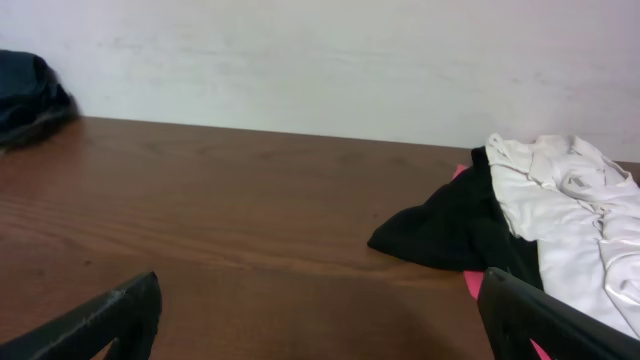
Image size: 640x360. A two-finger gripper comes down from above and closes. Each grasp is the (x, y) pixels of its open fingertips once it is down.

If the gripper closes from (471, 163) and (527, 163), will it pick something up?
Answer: Yes

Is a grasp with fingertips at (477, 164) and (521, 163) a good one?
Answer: Yes

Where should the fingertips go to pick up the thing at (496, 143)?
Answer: [[478, 159], [520, 161]]

